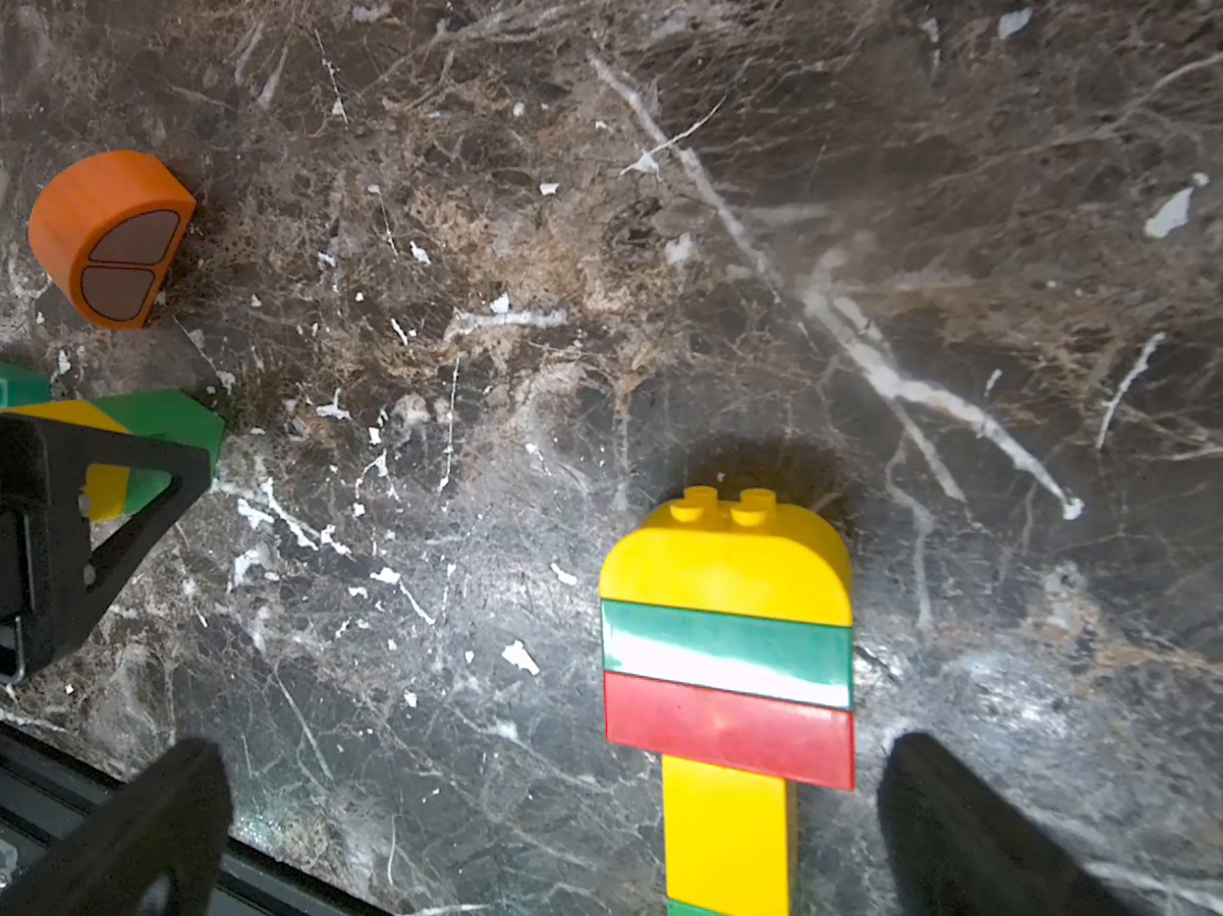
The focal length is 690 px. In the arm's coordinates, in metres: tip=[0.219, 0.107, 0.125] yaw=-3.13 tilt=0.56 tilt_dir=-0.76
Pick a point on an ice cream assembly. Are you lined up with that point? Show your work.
Ice cream assembly: pixel (728, 675)
Spot straight below the gripper: (700, 571)
Gap right in the image ≈ 0.008 m
Gap up in the image ≈ -0.024 m
Image right, in the arm's axes = (cos(yaw), sin(yaw)) = (cos(-3.13), sin(-3.13)) = (-1.000, -0.012)
Image up, in the arm's axes = (-sin(yaw), cos(yaw)) = (0.012, -1.000)
Move = gap right * image right + gap up * image up = 0.008 * (-1.000, -0.012) + (-0.024) * (0.012, -1.000) = (-0.008, 0.024) m
Target = tip + move = (0.219, 0.107) + (-0.008, 0.024) = (0.211, 0.131) m
Distance to move = sqrt((-0.008)^2 + 0.024^2) = 0.025 m
Lined up (within 0.02 m)? 0.025 >= 0.02, so no
